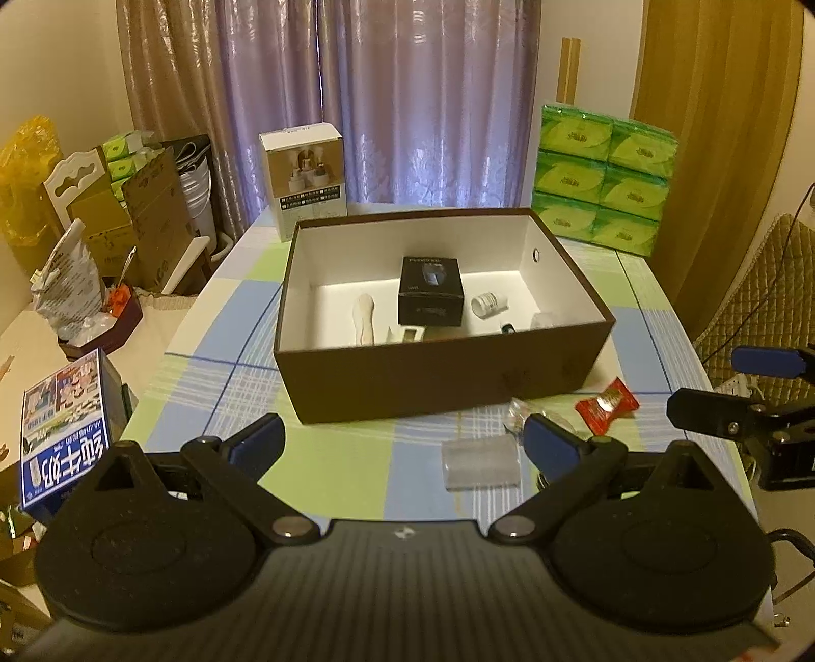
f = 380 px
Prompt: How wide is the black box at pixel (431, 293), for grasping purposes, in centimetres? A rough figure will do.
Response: 8 centimetres

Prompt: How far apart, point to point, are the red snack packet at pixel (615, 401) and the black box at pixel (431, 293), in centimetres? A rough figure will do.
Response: 26 centimetres

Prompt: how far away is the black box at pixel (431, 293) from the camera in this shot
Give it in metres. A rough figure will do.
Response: 0.45 metres

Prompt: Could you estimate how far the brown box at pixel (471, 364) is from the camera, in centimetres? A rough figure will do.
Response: 36 centimetres

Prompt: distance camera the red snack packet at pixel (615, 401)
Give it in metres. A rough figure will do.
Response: 0.39 metres

